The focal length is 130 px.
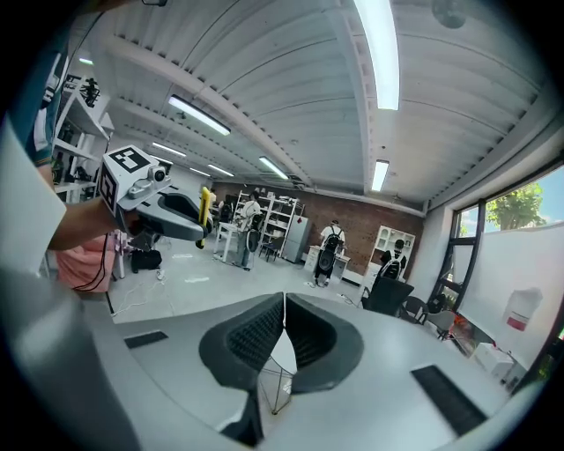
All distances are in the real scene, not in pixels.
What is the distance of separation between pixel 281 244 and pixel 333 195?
93.62 inches

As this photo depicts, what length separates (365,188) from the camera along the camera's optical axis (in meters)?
3.365

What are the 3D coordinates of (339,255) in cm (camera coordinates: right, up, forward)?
(169.4, -88.0, 382.4)

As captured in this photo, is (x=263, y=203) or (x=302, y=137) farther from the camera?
(x=263, y=203)

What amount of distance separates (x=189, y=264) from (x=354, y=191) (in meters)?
5.085

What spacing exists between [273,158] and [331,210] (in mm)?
2588

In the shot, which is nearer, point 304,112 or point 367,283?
point 304,112

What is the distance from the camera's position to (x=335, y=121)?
174.0 cm

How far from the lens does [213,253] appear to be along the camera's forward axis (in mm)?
3200

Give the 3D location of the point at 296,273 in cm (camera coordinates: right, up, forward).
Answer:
(36.1, -130.5, 360.9)

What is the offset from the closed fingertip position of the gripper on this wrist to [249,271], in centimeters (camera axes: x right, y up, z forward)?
(-76.0, -97.1, 280.5)

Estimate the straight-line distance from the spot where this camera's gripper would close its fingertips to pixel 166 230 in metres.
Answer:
0.158

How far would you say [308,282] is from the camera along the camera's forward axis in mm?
3223

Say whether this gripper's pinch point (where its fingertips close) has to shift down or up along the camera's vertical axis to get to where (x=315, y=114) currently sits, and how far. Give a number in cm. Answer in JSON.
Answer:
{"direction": "up", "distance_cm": 183.1}

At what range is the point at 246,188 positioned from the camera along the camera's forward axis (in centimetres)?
610.2

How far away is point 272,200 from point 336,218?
2403mm

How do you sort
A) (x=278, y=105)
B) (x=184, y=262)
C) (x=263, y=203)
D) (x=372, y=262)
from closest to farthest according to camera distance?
(x=278, y=105), (x=184, y=262), (x=372, y=262), (x=263, y=203)

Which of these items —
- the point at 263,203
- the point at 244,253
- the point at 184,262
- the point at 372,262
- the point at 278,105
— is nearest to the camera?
the point at 278,105

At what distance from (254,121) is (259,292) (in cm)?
329.8

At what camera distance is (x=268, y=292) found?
2.310 metres

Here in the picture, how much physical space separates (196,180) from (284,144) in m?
5.396

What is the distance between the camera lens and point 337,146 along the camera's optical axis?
2368 mm

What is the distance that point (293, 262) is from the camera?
4.388m

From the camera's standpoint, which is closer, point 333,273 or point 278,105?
point 278,105

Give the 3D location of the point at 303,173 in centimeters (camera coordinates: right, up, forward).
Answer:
(66.3, 178.3, 423.3)

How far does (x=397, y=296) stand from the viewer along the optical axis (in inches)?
54.61

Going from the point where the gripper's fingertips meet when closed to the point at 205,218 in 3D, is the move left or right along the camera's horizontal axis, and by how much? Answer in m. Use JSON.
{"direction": "left", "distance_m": 0.098}
